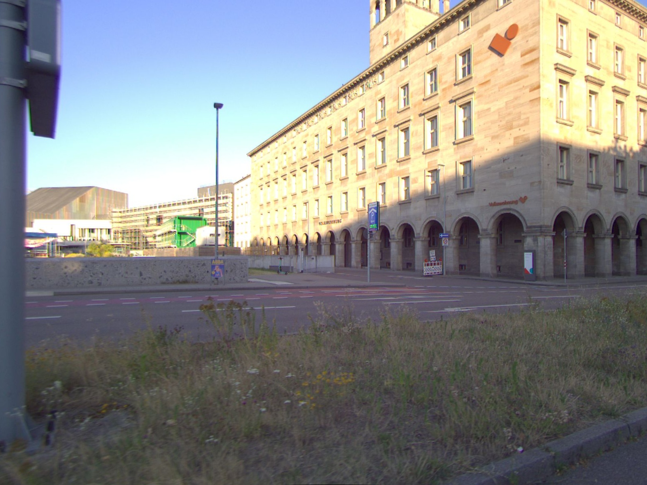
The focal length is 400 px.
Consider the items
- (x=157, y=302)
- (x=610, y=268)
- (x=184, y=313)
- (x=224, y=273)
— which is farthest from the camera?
(x=610, y=268)

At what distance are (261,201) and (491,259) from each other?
4847cm

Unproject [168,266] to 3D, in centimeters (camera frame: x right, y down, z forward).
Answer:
(-851, 125, 2207)

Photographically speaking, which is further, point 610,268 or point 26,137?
point 610,268

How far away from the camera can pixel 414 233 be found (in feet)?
116

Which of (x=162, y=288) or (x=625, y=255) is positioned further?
(x=625, y=255)

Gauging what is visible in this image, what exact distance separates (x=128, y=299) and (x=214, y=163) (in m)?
8.85

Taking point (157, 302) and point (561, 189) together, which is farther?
point (561, 189)

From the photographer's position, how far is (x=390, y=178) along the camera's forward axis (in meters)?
38.3

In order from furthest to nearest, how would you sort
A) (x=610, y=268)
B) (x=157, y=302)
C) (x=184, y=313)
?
(x=610, y=268), (x=157, y=302), (x=184, y=313)

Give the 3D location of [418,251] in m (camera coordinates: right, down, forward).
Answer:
(8.35, 0.77, 34.74)

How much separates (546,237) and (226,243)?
146 ft

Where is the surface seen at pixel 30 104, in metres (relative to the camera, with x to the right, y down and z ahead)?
(-2.25, -1.02, 3.14)

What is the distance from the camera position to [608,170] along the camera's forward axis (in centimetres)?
2938

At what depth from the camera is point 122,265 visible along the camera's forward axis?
21.0 meters

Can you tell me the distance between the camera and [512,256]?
99.9ft

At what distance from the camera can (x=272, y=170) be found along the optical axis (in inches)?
2595

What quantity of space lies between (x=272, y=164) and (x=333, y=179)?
2059 centimetres

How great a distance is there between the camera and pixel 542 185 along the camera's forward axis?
82.5 feet

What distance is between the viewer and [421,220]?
3434 centimetres

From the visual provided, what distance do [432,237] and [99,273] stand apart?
1105 inches

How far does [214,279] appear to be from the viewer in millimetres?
20026

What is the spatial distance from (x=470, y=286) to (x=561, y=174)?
13475mm
